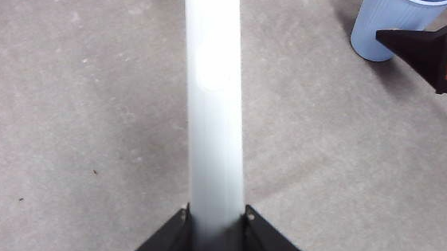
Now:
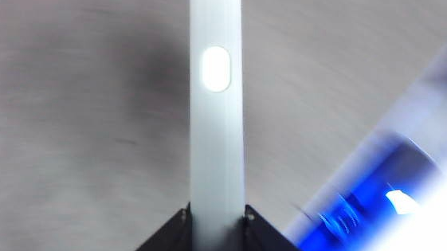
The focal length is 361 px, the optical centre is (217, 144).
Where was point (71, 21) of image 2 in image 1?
hidden
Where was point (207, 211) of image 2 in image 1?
moved
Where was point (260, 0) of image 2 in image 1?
[347, 140]
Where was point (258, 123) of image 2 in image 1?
[325, 240]
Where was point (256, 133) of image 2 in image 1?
[321, 248]
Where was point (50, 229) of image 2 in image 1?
out of view
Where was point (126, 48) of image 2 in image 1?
hidden
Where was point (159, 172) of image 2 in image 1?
out of view
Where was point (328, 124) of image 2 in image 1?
out of view
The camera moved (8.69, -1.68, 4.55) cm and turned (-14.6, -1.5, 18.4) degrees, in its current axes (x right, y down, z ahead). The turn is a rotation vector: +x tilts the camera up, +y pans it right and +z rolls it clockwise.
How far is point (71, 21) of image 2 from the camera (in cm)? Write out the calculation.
Match in image 1: hidden, so can't triangulate
Depth by eye: about 32.9 cm
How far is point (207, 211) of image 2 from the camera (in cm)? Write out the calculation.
Match in image 1: it moved, so can't triangulate
Depth by eye: about 11.4 cm
